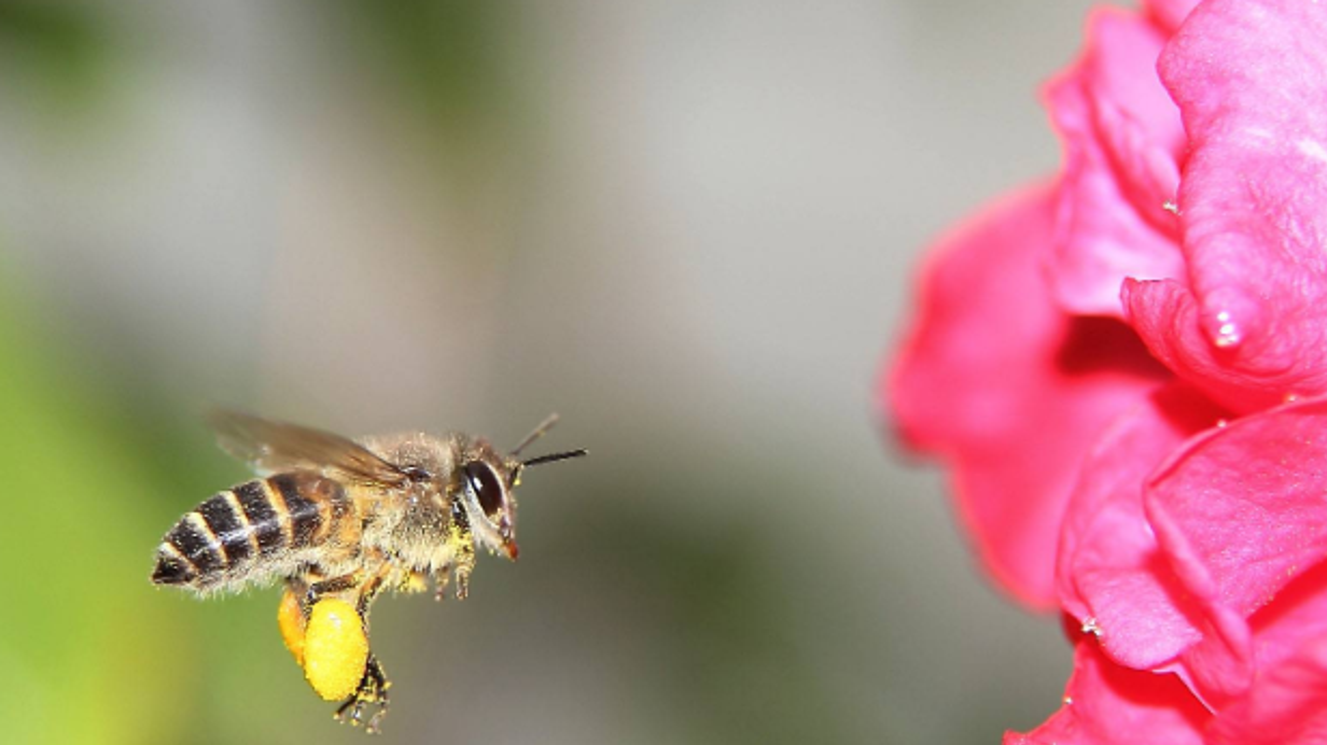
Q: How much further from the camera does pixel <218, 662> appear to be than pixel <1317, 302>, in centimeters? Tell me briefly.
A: by 4.5 centimetres
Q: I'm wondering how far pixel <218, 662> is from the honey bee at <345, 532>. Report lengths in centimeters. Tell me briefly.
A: It's about 2.6 centimetres.
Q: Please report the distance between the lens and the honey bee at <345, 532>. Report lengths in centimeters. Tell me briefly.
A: It's about 7.9 centimetres away.
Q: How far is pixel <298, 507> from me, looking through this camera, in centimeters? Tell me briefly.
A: It's roughly 7.8 centimetres from the lens.
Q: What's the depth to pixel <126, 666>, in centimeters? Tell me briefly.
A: The depth is 8.7 centimetres.
